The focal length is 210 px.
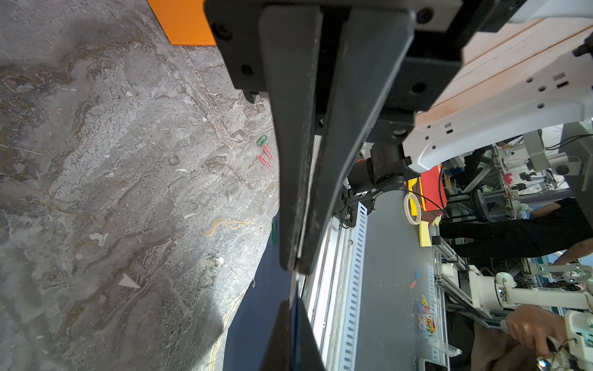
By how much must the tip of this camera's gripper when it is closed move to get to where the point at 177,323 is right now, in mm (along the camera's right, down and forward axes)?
(-121, 82, 125)

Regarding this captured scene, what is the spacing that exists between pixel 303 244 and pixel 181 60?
1.048 ft

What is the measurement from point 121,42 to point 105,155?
13.7 cm

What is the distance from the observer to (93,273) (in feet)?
0.624

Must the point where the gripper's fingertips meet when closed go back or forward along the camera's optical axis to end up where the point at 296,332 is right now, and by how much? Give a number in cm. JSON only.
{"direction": "back", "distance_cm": 2.0}

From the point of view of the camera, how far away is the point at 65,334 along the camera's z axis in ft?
0.564

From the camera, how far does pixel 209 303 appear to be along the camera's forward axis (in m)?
0.244

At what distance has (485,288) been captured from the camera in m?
0.767

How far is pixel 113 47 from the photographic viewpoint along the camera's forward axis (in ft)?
0.796

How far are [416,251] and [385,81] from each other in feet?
2.235

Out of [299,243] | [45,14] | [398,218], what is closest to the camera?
[299,243]

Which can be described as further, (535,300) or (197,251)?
(535,300)

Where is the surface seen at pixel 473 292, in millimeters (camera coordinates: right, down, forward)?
(692, 363, 783)

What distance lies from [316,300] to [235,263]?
15.6 cm

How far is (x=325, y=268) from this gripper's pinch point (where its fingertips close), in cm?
29.6

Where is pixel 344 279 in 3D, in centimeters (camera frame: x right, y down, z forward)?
(10.1, 16.0, 39.5)

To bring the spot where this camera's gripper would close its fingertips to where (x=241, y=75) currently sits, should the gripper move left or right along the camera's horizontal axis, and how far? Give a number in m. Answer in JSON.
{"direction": "left", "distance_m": 0.020}

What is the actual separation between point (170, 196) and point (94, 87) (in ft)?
0.436

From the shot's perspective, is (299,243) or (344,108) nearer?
(344,108)

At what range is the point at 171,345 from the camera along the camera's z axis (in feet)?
0.700

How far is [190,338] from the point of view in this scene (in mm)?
225

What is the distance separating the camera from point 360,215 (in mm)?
474

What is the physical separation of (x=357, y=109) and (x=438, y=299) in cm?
79.1

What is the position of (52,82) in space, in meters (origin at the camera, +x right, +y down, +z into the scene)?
(-0.233, -0.099, 0.203)

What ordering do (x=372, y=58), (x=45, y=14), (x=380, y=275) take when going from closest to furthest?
1. (x=372, y=58)
2. (x=45, y=14)
3. (x=380, y=275)

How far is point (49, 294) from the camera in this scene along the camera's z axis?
172mm

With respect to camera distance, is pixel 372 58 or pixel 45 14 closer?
pixel 372 58
